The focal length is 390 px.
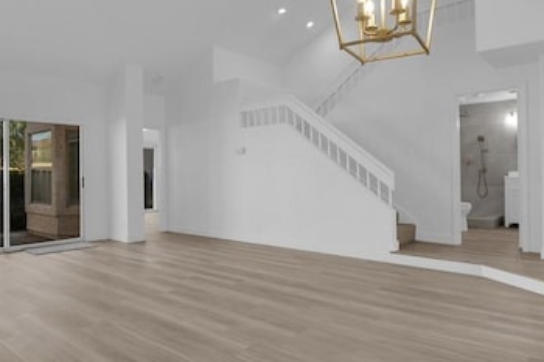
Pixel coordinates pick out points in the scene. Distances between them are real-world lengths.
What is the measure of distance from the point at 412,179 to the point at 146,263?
409 cm

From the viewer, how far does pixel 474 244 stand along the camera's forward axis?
570cm

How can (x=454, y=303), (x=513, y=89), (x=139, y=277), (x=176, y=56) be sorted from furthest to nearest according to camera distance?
1. (x=176, y=56)
2. (x=513, y=89)
3. (x=139, y=277)
4. (x=454, y=303)

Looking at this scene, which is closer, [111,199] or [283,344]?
[283,344]

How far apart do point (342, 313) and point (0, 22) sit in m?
5.29

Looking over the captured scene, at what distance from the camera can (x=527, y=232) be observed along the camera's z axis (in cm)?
527

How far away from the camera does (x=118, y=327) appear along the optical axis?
2791mm

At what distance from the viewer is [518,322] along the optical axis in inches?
121

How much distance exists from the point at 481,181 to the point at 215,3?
6.10m

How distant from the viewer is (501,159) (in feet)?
26.5

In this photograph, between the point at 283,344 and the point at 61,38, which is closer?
the point at 283,344

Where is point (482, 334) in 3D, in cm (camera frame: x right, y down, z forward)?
(139, 103, 280)

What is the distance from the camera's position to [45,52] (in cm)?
550

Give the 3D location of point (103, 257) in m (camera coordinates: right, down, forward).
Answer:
(-2.39, 1.07, 5.34)

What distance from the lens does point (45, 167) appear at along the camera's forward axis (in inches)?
254

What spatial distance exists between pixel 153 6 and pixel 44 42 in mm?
1644

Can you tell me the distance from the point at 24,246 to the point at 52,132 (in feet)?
6.40

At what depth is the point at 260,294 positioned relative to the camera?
12.1 feet

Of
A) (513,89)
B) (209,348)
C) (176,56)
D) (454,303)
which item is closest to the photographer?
(209,348)

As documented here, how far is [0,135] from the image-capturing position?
18.3 ft

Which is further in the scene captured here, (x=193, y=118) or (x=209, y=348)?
(x=193, y=118)

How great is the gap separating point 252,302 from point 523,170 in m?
4.04

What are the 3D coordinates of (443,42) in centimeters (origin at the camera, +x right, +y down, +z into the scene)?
(248, -204, 597)
